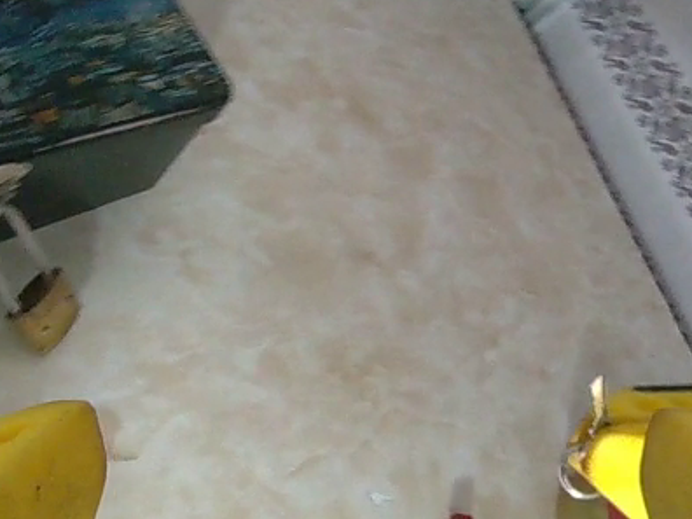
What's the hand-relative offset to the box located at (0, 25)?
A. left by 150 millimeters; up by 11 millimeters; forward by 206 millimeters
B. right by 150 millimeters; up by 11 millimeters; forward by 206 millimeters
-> A. left by 150 millimeters; up by 11 millimeters; forward by 206 millimeters
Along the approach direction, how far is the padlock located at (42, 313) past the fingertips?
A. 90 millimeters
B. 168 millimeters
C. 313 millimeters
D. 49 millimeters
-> B. 168 millimeters
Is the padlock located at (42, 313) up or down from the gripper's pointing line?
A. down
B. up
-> A. down
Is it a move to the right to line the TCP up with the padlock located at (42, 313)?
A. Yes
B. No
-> B. No
